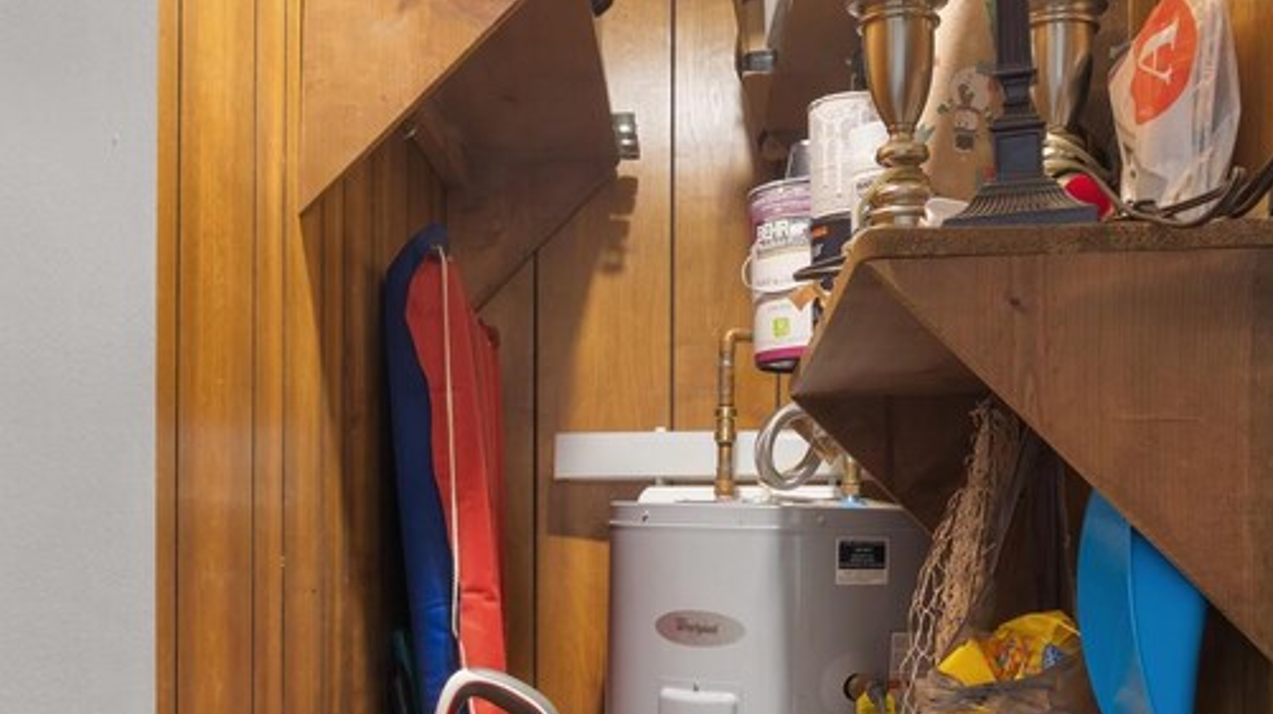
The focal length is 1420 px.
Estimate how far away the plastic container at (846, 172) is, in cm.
163.3
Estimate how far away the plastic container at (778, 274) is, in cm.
195.8
